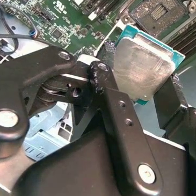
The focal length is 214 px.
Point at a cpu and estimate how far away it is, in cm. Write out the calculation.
Position in the image: (142, 69)
Edges: (115, 52), (165, 81)
Apparent span = sqrt((165 - 115)**2 + (81 - 52)**2) = 58 px
Actual span ~ 4.1 cm
Distance from the camera = focal length * actual span / apparent span = 214 * 4.1 / 58 = 15.1 cm
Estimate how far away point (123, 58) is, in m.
0.141
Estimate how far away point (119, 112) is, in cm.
8.0
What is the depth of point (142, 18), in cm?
27.7
